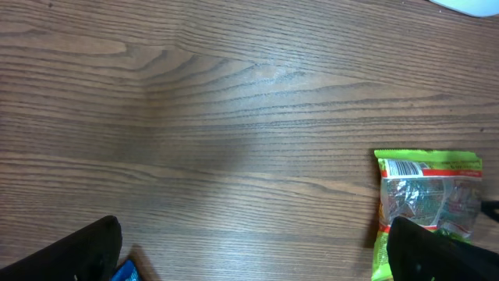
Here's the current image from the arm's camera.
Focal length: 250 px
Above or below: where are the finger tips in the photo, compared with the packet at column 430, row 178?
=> In the photo, the finger tips are below the packet at column 430, row 178.
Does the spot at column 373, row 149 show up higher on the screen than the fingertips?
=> Yes.
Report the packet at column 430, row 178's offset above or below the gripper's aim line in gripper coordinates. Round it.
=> In the gripper's frame, the vertical correction needed to align with the packet at column 430, row 178 is 10 cm down.
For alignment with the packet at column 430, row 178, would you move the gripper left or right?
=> My answer: right.
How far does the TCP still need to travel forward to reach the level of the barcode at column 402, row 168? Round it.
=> 19 cm.
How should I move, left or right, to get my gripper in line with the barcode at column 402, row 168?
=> Right, that's it.
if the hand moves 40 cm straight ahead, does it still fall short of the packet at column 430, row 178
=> No
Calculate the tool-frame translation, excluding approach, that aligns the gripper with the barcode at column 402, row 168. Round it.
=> You'd move 18 cm to the right and 9 cm down.
